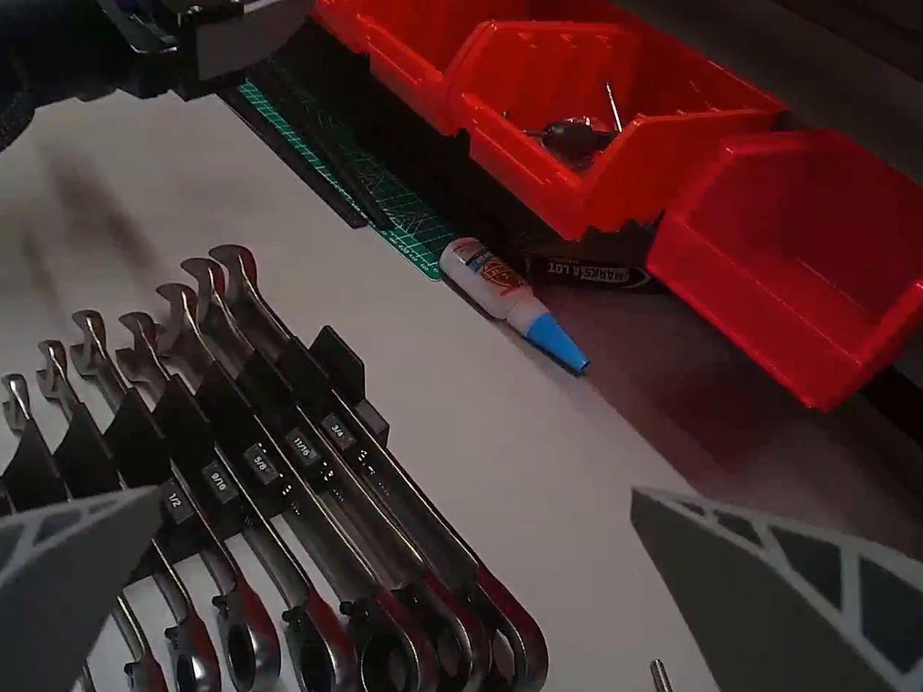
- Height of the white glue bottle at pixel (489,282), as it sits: 2.3 cm
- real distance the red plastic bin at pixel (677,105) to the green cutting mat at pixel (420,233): 17.8 cm
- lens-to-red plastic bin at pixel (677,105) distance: 41.9 cm
